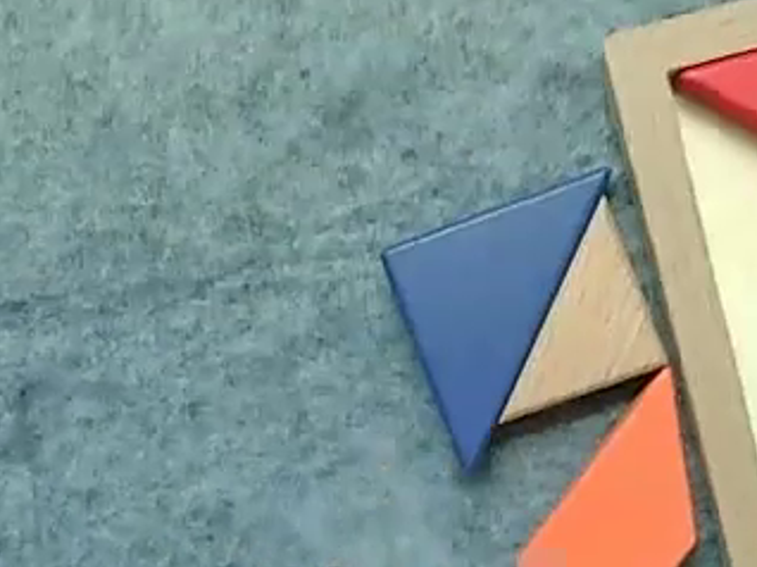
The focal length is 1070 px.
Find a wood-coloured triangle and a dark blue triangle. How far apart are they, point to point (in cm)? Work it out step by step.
Wood-coloured triangle: at (596, 339), depth ≈ 20.4 cm
Dark blue triangle: at (474, 284), depth ≈ 20.6 cm
Offset in the image plane ≈ 2.5 cm
Depth offset = 20.6 − 20.4 = 0.2 cm
Total distance = √(offset in the image plane² + depth offset²) = √(2.5² + 0.2²) = 2.5 cm
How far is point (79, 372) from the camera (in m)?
0.226
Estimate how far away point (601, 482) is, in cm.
20.4
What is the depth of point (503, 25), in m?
0.212
